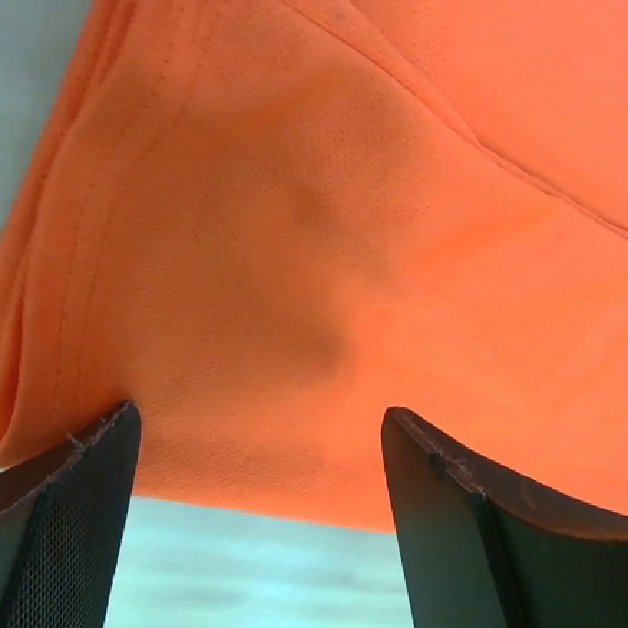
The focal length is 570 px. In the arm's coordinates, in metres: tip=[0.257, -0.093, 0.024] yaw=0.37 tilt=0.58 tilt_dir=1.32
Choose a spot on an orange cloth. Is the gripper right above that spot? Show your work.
Orange cloth: pixel (298, 218)
Spot straight below the gripper: (249, 396)
Gap right in the picture ≈ 0.015 m
Gap up in the picture ≈ 0.049 m
Picture right, in the arm's axes = (cos(yaw), sin(yaw)) = (cos(0.37), sin(0.37)) = (0.932, 0.362)
Picture up, in the arm's axes = (-sin(yaw), cos(yaw)) = (-0.362, 0.932)
Move = gap right * picture right + gap up * picture up = 0.015 * (0.932, 0.362) + 0.049 * (-0.362, 0.932) = (-0.004, 0.051) m
Goal = tip + move = (0.257, -0.093) + (-0.004, 0.051) = (0.253, -0.042) m
Distance to move = sqrt((-0.004)^2 + 0.051^2) = 0.051 m
Lined up (within 0.02 m)? 0.051 >= 0.02, so no
